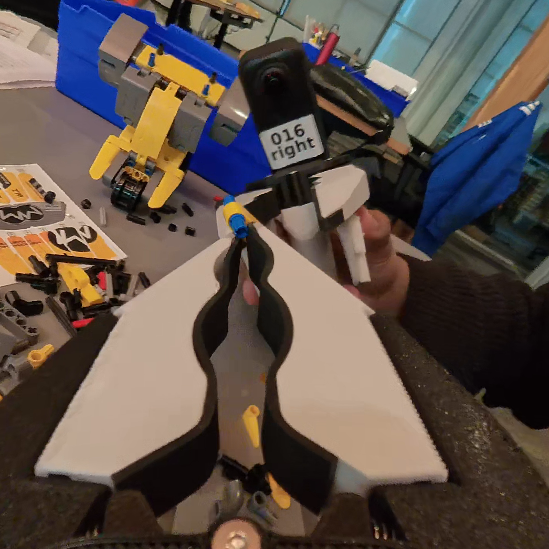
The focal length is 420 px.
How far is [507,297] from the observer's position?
356 mm

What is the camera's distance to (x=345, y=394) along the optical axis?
0.08 m

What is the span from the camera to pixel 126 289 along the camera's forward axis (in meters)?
0.28

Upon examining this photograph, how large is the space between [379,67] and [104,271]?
262.1 centimetres

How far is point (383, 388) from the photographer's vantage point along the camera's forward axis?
0.262ft

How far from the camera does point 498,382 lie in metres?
0.36

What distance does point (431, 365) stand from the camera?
0.09m

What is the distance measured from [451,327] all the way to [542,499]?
0.988 feet

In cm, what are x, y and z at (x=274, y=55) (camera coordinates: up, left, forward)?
(13.9, 0.1, 27.0)

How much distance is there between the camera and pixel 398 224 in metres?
2.22

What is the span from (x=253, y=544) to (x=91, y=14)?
0.52 meters

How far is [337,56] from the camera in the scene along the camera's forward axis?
2.46 metres

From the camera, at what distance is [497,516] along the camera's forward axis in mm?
61

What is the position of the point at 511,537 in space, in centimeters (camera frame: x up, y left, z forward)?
(-3.5, -3.1, 5.9)

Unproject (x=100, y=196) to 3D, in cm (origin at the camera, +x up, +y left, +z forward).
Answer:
(6.7, 15.3, 35.7)
